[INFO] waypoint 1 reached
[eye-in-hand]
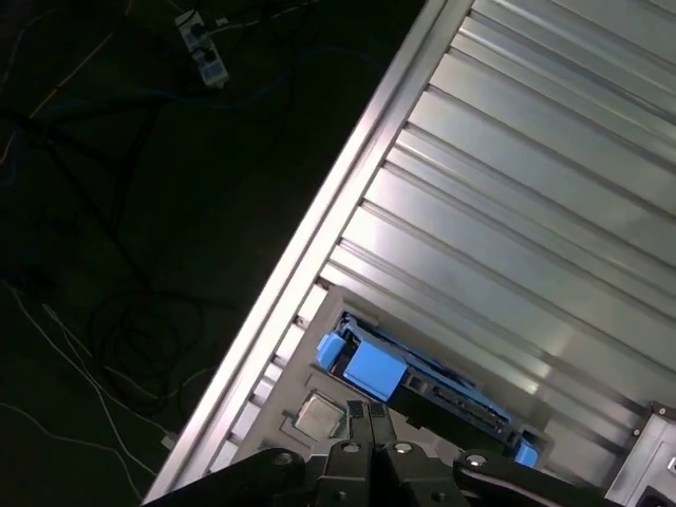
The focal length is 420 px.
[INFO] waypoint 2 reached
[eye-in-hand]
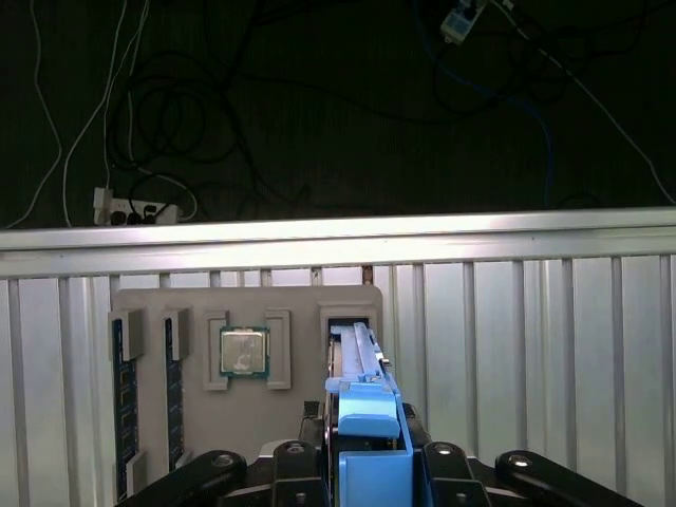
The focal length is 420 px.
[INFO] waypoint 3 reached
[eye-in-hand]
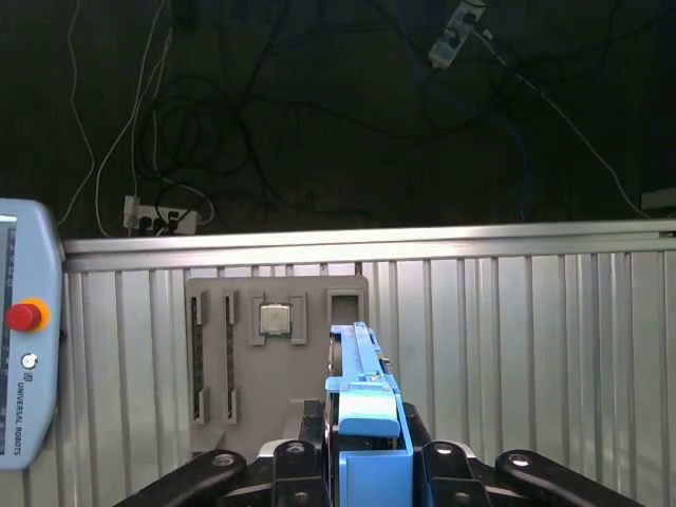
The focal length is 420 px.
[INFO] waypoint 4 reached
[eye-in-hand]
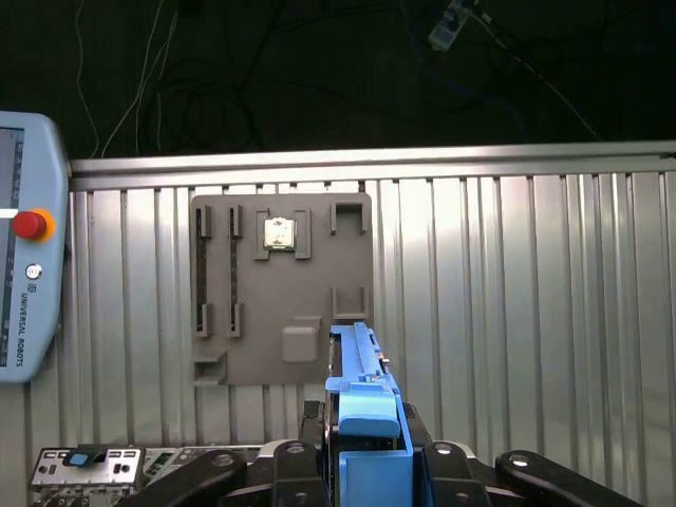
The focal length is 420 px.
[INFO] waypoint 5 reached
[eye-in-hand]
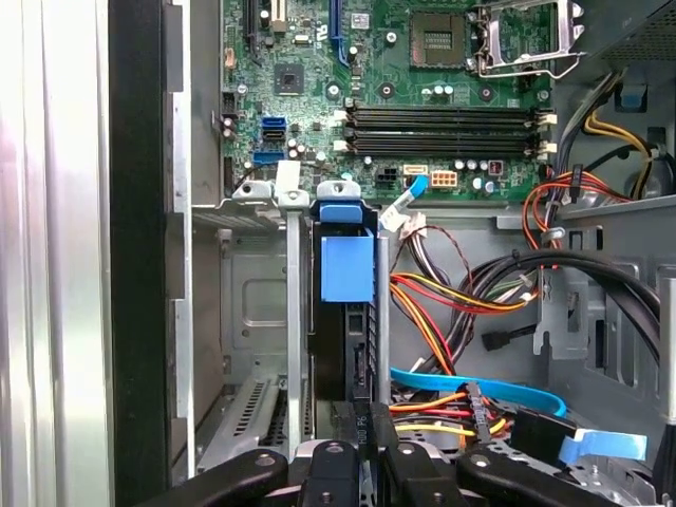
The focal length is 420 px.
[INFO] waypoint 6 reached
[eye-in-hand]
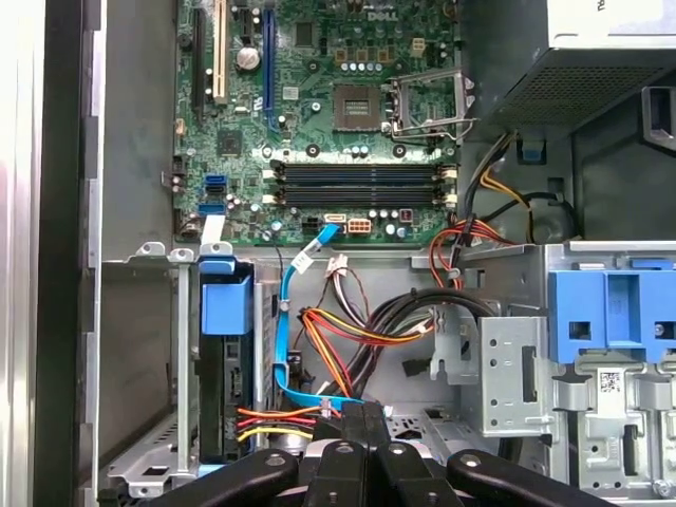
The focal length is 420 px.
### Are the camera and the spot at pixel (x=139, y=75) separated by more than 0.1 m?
yes

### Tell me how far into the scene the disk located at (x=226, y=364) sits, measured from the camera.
Roughly 0.22 m.

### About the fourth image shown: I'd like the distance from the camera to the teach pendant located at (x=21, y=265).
Depth: 0.45 m.

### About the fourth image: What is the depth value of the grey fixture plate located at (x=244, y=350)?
0.48 m or so.

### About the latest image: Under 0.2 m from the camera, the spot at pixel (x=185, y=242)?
no

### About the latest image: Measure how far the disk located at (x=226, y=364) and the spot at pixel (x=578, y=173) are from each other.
The distance is about 0.34 m.

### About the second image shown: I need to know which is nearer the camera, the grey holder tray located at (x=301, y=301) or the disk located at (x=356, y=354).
The disk, I think.

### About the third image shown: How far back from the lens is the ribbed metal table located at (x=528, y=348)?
Maybe 0.49 m.

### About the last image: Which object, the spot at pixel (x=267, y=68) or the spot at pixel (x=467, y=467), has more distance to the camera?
It's the spot at pixel (x=267, y=68).

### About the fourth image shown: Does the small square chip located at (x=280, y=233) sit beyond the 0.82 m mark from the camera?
no

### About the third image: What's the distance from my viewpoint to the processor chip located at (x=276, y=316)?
About 0.47 m.

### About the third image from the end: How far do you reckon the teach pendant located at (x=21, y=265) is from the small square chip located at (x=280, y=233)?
About 0.28 m apart.

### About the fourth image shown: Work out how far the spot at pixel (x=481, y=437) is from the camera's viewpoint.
The camera is 0.49 m from the spot at pixel (x=481, y=437).

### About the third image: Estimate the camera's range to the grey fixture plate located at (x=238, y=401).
It's about 0.47 m away.

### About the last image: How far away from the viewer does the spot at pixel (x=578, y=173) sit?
0.37 m.

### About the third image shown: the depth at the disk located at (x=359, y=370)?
About 0.16 m from the camera.

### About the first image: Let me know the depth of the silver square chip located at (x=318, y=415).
That's 0.35 m.

